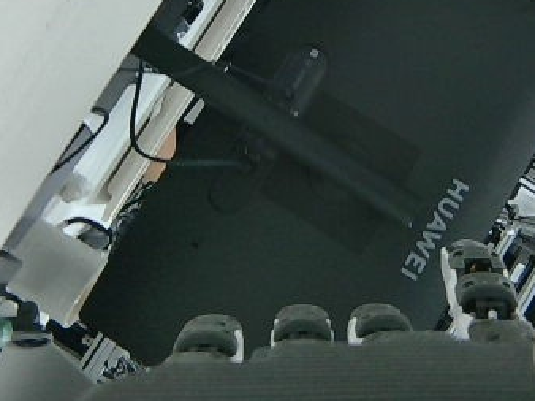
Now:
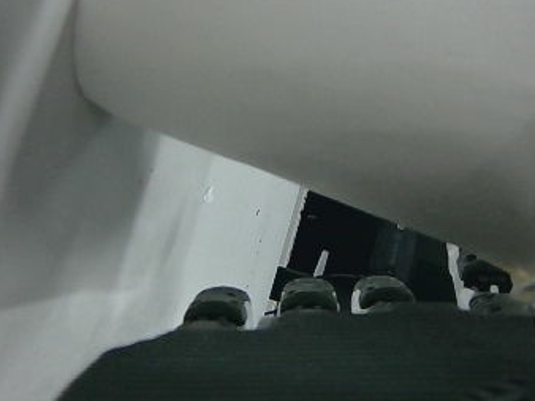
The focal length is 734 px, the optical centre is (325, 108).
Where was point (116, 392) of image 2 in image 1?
on the gripper
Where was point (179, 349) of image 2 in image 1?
on the gripper
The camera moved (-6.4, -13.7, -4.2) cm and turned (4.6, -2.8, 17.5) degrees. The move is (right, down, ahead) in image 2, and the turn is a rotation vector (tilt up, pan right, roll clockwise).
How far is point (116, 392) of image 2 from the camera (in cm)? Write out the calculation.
Same point in image 1: it moves with the camera, so can't triangulate
Estimated depth ≈ 9.2 cm
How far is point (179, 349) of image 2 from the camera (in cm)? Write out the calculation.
Same point in image 1: it moves with the camera, so can't triangulate
Estimated depth ≈ 9.9 cm
